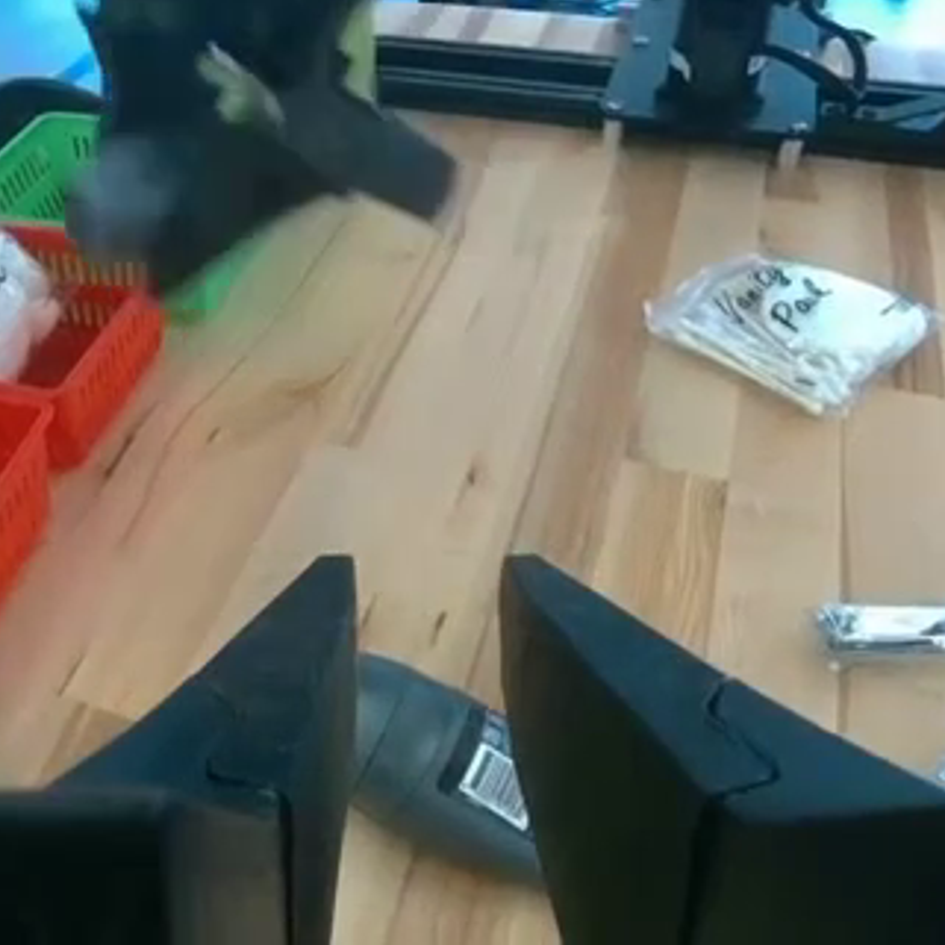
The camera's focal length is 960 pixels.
[request] What's the end-to-end length of the white soft packet at x=790, y=322? Answer in cm.
[reply] Approx. 10.2 centimetres
